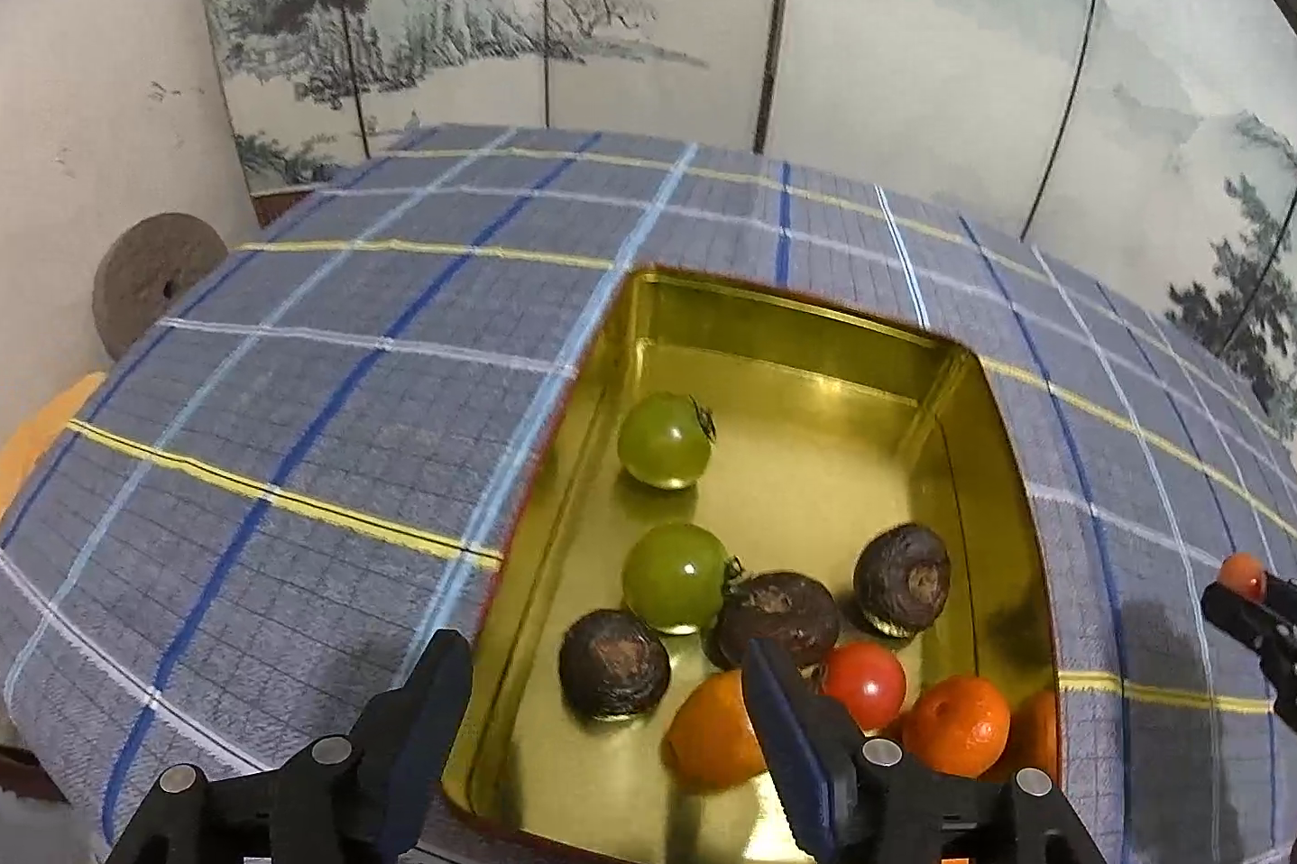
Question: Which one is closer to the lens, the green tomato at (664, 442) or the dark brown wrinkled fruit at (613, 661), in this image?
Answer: The dark brown wrinkled fruit, by the look of it.

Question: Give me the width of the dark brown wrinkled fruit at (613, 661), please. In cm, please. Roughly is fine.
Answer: Approximately 3cm.

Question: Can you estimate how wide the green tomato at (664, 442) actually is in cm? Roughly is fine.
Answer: 4cm or so.

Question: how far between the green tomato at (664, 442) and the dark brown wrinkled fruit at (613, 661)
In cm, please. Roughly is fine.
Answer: 8cm or so.

